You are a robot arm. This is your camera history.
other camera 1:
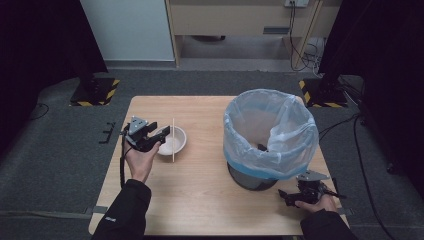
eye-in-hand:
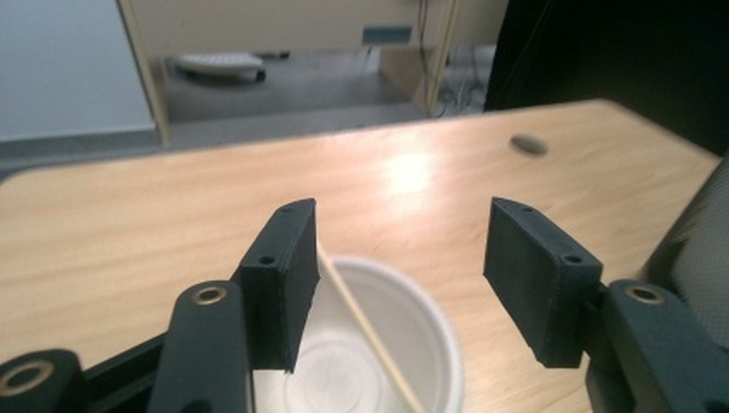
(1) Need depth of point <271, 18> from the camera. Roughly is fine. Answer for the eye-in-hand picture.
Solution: 4 feet
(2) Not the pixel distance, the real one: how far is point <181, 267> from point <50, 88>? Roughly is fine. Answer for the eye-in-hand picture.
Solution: 4 feet
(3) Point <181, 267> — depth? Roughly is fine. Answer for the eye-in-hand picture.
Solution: 1 foot
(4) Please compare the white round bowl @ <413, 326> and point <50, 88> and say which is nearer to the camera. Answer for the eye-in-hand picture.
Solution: the white round bowl @ <413, 326>
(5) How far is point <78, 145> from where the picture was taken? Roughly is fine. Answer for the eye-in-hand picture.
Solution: 4 feet
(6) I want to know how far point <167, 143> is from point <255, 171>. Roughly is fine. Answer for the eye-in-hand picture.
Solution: 4 feet
